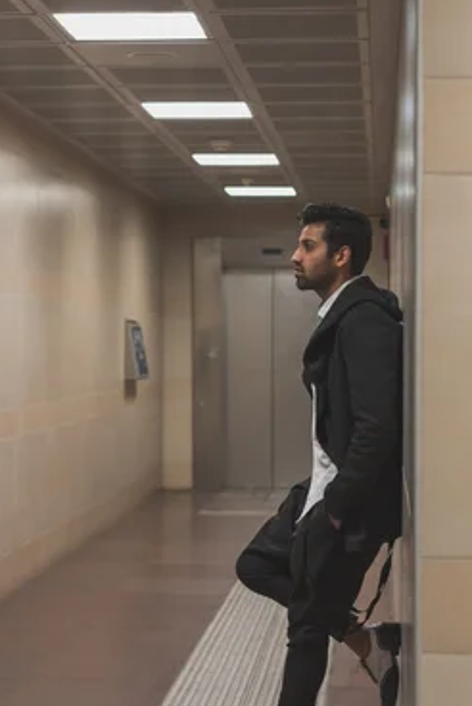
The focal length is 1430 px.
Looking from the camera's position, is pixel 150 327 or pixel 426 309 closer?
pixel 426 309

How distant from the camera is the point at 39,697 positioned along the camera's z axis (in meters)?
5.60

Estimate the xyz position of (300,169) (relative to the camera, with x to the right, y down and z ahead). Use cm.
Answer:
(48, -137, 1073)

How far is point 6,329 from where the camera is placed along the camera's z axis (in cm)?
795

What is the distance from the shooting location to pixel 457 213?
2.76 metres

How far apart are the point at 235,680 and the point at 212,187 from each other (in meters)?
6.77

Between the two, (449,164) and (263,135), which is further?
(263,135)

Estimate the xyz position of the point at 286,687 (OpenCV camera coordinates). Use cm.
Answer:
(16, 102, 433)

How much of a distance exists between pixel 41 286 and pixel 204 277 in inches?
207

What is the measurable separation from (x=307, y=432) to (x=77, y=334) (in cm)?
521

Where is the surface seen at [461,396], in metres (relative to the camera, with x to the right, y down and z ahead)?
(0.43, 0.08, 2.75)

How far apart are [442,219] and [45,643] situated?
173 inches

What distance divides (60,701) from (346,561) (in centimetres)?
189

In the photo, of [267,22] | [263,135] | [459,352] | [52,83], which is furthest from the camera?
[263,135]

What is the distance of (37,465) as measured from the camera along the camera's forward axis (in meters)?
8.61

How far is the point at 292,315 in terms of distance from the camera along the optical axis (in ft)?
48.5

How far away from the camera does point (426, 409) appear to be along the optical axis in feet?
9.05

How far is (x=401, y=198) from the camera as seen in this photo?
186 inches

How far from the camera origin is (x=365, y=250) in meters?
4.27

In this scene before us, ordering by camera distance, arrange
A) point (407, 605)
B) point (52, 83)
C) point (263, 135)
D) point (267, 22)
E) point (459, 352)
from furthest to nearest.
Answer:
point (263, 135)
point (52, 83)
point (267, 22)
point (407, 605)
point (459, 352)

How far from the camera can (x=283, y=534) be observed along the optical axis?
4399mm

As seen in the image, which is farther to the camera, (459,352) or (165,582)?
(165,582)

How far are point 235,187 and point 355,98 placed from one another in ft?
14.5
